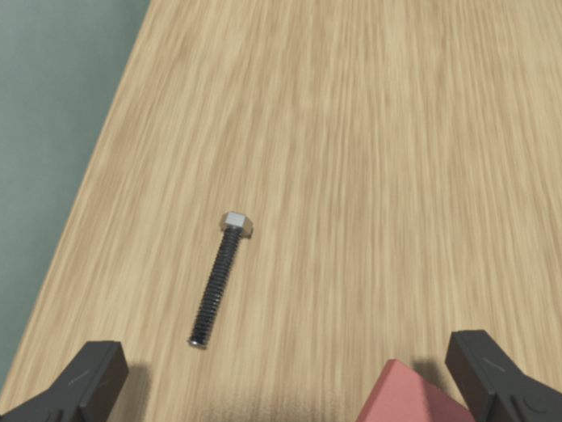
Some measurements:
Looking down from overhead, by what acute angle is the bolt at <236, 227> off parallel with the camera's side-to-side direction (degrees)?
About 75°.

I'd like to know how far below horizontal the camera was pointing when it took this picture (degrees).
About 66°.

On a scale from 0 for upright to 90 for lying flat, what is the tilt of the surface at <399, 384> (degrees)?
About 90°.

